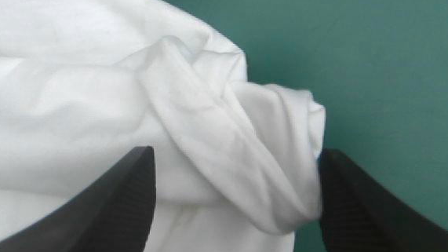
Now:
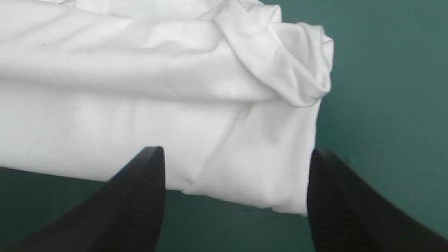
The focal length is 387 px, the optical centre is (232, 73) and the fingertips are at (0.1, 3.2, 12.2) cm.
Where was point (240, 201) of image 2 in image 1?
out of view
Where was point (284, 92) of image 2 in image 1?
[248, 208]
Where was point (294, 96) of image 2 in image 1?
[263, 217]
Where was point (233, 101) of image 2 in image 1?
[169, 202]
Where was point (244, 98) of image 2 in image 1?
[186, 200]
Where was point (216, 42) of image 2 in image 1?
[140, 116]
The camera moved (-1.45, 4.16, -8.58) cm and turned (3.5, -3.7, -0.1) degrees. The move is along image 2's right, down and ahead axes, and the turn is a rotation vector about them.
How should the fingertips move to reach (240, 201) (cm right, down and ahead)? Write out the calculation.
In image 1: out of view, so can't triangulate
Depth by eye ≈ 22.9 cm
Right of the camera = (x − centre x) × depth / focal length = (240 − 232) × 22.9 / 387 = 0.5 cm
Down from the camera = (y − centre y) × depth / focal length = (201 − 73) × 22.9 / 387 = 7.6 cm
From the fingertips = (right, down, depth) − fingertips = (0.5, 7.6, 22.9) − (0.1, 3.2, 12.2) = (0.4, 4.4, 10.7) cm
Between the fingers? no
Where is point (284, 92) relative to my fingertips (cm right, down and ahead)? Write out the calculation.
In image 1: (248, 208)
Lens distortion: small
With the camera's turn undone = (248, 208) rotated by (-3.5, 3.7, 0.1) degrees = (274, 236)
Shift in y = 236 − 92 = 144 px
Pixels from centre = 236 − 73 = 163 px
Depth = (focal length × move down − pixels from centre × move ahead) / shift = (387 × 4.16 − 163 × (-8.58)) / 144 = (1609.92 − (-1398.54)) / 144 = 3008.46 / 144 = 20.9 cm
Right of the camera = (x − centre x) × depth / focal length = (284 − 232) × 20.9 / 387 = 2.8 cm
Down from the camera = (y − centre y) × depth / focal length = (92 − 73) × 20.9 / 387 = 1.0 cm
From the fingertips = (right, down, depth) − fingertips = (2.8, 1.0, 20.9) − (0.1, 3.2, 12.2) = (2.7, -2.2, 8.7) cm
Between the fingers? no
